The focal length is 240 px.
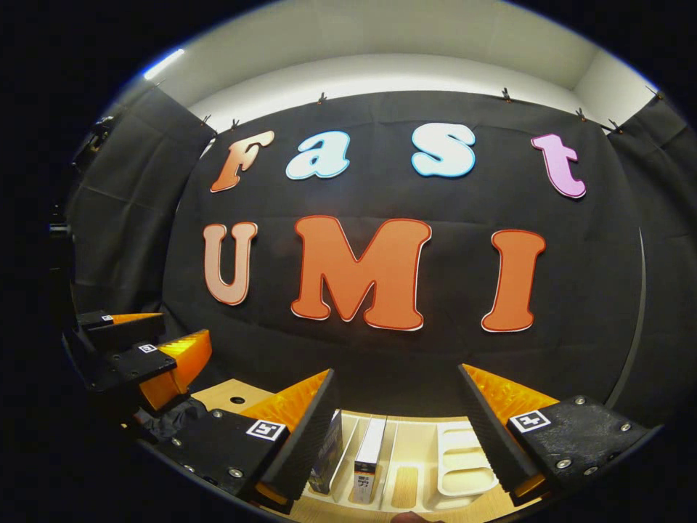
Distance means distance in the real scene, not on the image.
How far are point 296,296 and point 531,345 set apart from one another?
27.06 inches

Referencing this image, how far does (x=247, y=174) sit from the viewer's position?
0.78 m

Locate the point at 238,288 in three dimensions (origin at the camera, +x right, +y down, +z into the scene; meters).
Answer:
(-0.371, 0.096, 0.714)

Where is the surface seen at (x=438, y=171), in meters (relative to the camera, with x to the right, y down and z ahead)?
(0.233, -0.277, 0.549)

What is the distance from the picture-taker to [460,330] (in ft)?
1.68

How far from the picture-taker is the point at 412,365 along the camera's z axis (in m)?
0.56

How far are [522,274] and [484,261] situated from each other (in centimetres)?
11.5

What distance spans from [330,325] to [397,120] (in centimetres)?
75.5

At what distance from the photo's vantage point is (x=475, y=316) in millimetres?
500

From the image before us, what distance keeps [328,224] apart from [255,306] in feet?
1.23

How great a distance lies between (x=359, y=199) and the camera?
0.61 m

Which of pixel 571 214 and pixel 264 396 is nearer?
pixel 571 214

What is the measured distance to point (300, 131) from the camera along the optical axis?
751 mm

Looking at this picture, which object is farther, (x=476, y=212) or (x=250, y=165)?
(x=250, y=165)

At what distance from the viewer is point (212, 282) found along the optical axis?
764 mm

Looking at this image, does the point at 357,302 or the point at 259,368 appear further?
the point at 259,368

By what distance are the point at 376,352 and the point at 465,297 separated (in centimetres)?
28.9

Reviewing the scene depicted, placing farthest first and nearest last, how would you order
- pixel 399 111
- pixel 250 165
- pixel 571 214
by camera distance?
pixel 250 165, pixel 399 111, pixel 571 214

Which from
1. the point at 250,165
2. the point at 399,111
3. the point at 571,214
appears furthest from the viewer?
the point at 250,165

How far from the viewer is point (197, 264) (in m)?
0.80

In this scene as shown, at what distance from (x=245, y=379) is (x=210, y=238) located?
0.63 metres

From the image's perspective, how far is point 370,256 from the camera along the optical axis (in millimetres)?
573

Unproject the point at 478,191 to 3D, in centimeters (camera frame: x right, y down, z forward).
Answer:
(32.7, -21.1, 51.0)
